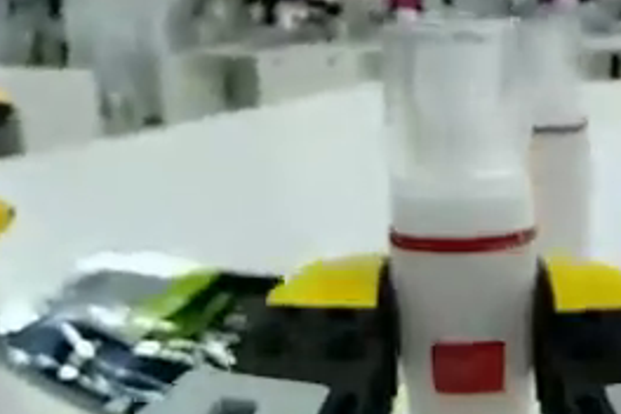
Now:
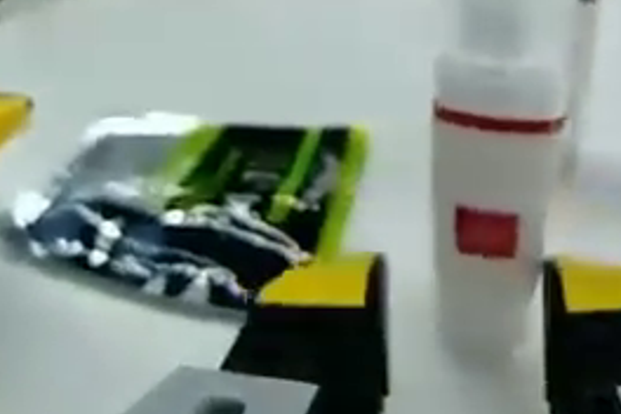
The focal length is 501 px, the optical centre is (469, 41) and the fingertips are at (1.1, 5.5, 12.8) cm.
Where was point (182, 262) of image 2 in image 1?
[149, 389]
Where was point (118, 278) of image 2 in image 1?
[85, 393]
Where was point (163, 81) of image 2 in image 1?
[171, 223]
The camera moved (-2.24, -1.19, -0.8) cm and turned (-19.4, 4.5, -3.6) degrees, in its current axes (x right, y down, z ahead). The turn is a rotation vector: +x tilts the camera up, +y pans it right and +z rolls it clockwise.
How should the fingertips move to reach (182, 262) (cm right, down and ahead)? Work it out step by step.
Same point in image 1: (149, 389)
Lens distortion: too large to triangulate
Estimated depth ≈ 14.9 cm
Right of the camera ≈ -10.6 cm
Down from the camera ≈ 8.1 cm
From the fingertips = (right, down, depth) − fingertips = (-10.6, 8.1, 14.9) − (1.1, 5.5, 12.8) = (-11.7, 2.6, 2.1) cm
Is that point where the fingertips would close? no
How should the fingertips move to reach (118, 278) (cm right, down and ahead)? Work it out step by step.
Same point in image 1: (85, 393)
Lens distortion: too large to triangulate
Estimated depth ≈ 13.3 cm
Right of the camera ≈ -12.7 cm
Down from the camera ≈ 8.6 cm
From the fingertips = (right, down, depth) − fingertips = (-12.7, 8.6, 13.3) − (1.1, 5.5, 12.8) = (-13.8, 3.1, 0.5) cm
Is that point where the fingertips would close? no
